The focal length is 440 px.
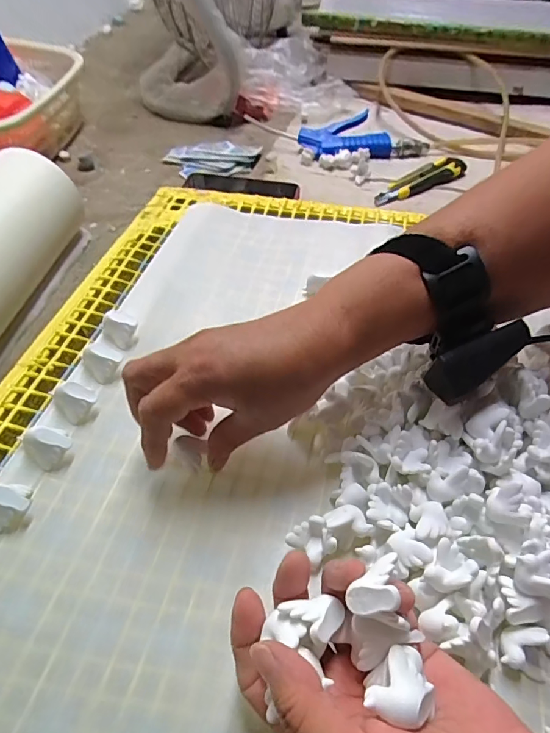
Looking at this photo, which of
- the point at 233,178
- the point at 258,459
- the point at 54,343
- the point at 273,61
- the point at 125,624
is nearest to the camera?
the point at 125,624

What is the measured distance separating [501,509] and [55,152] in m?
0.771

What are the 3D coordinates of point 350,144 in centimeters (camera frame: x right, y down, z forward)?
(12.6, -33.9, 75.7)

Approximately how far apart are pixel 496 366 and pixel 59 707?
1.046 feet

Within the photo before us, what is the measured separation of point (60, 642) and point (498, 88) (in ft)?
3.542

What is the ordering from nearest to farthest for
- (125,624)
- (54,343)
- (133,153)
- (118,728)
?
1. (118,728)
2. (125,624)
3. (54,343)
4. (133,153)

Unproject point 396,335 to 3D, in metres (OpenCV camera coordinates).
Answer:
(0.076, -0.017, 0.273)

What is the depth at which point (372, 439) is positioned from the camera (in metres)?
0.313

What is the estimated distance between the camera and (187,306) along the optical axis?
438 mm

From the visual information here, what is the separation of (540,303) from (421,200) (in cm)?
41.8

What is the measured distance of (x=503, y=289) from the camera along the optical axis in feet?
0.888

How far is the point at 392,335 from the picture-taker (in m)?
0.272

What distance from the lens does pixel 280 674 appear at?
6.04 inches

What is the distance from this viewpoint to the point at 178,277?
475mm

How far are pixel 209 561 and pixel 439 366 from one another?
19.2 centimetres

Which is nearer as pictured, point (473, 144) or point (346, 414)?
point (346, 414)

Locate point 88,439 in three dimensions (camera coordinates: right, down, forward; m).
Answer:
(-0.135, 0.058, 0.340)

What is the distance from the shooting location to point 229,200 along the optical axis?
56.6 cm

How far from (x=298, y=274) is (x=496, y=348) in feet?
0.776

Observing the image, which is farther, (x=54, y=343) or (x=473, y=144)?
(x=473, y=144)

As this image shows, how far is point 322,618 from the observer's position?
177mm

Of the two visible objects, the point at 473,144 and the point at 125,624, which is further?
the point at 473,144

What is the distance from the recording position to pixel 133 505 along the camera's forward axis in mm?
301
